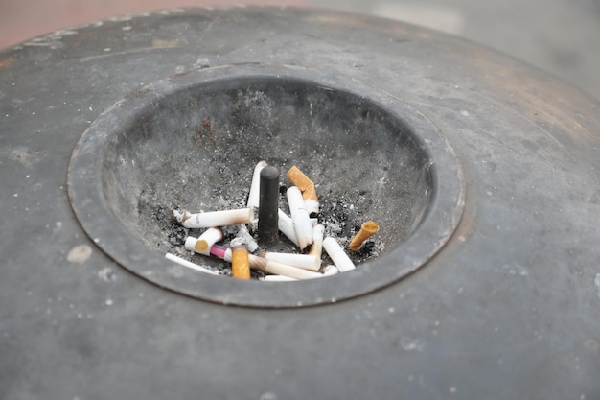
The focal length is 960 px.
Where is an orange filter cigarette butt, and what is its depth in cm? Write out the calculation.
Location: (305, 189)
Opposite edges: (292, 166), (317, 213)
Apparent size = √((317 - 292)² + (213 - 166)²) = 53 px
Real size ≈ 2.8 cm
Distance from the camera = focal length × real size / apparent size = 960 × 2.8 / 53 = 50.7 cm
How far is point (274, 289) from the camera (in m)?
0.39
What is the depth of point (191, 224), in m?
0.49
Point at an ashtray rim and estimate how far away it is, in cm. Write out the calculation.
Location: (265, 291)
Opposite edges: (70, 190), (461, 207)
Apparent size = √((461 - 70)² + (207 - 190)²) = 391 px
Real size ≈ 17.0 cm
Distance from the camera = focal length × real size / apparent size = 960 × 17.0 / 391 = 41.7 cm
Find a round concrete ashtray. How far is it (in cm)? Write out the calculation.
Location: (223, 154)
Opposite edges: (71, 169), (462, 183)
Apparent size = √((462 - 71)² + (183 - 169)²) = 391 px
Real size ≈ 20.2 cm
Distance from the camera = focal length × real size / apparent size = 960 × 20.2 / 391 = 49.6 cm
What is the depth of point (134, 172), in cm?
48.0
